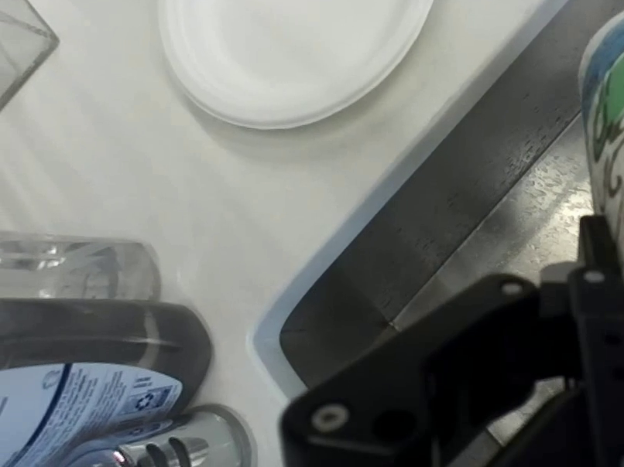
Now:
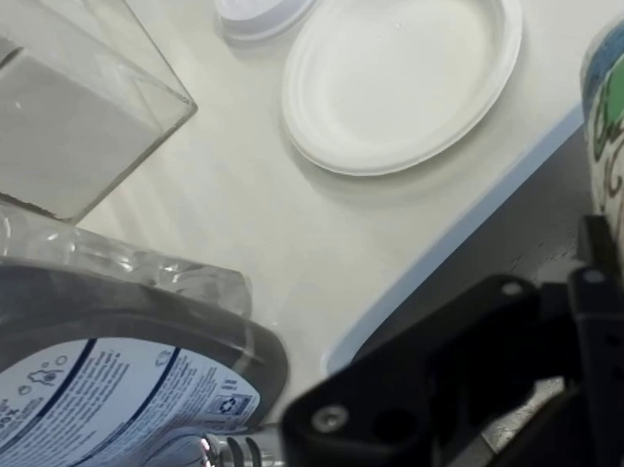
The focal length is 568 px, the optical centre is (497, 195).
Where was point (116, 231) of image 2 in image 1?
out of view
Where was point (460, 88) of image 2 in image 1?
[374, 18]
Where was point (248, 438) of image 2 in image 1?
[172, 436]
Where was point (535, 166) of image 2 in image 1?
[465, 110]
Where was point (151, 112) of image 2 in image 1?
[2, 49]
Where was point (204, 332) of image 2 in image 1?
[99, 336]
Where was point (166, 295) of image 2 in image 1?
[47, 304]
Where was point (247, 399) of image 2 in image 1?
[167, 390]
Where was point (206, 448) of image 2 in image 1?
[120, 460]
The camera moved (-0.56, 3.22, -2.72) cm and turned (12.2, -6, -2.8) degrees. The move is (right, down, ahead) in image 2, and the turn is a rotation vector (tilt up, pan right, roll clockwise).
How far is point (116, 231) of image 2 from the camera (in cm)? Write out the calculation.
In image 1: out of view, so can't triangulate
Depth by eye ≈ 35.9 cm
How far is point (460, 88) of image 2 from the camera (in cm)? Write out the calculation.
In image 1: (374, 18)
Lens distortion: small
Corrected for the turn = (374, 18) rotated by (-12.2, 6, 2.8) degrees = (444, 142)
Parallax in y = 142 − 88 = 54 px
Pixels from centre = 142 − 195 = -53 px
Depth = (focal length × move down − pixels from centre × move ahead) ÷ parallax = (568 × 3.22 − (-53) × (-2.72)) ÷ 54 = (1828.96 − 144.16) ÷ 54 = 1684.8 ÷ 54 = 31.2 cm
